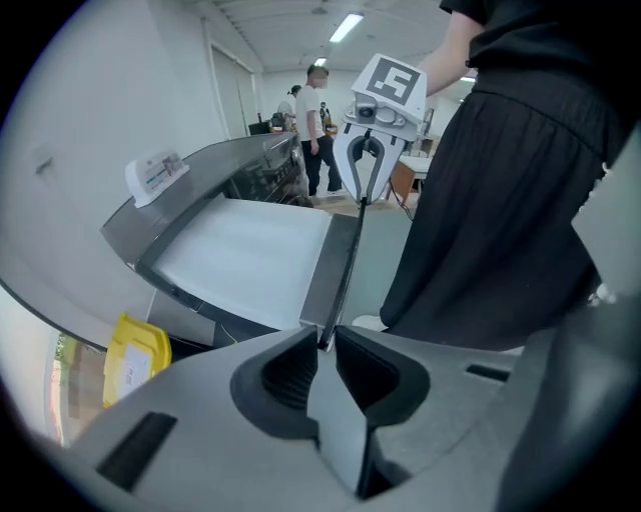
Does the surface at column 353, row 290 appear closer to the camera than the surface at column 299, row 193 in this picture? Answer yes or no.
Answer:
No
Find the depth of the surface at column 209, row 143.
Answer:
About 116.3 cm
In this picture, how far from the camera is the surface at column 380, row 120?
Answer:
About 14.9 cm
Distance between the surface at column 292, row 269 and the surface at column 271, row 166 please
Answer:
About 29.9 cm
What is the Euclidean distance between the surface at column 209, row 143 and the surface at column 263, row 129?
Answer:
About 186.5 cm
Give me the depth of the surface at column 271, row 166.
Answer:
About 32.9 cm
